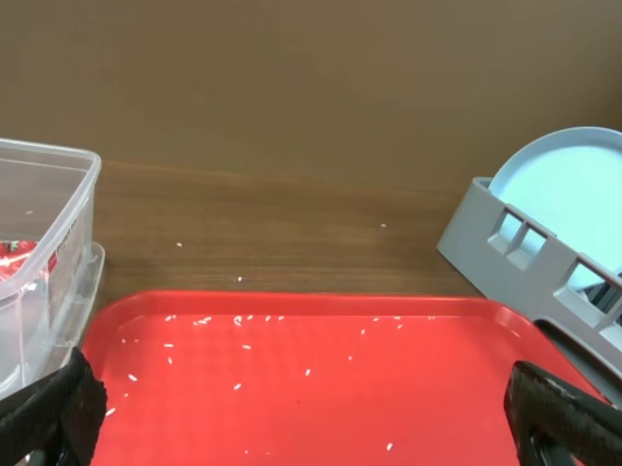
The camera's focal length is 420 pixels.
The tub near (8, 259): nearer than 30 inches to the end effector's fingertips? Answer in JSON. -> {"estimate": true}
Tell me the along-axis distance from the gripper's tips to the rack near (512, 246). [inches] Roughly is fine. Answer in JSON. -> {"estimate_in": 13}
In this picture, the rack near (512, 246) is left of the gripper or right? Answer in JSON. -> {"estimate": "right"}
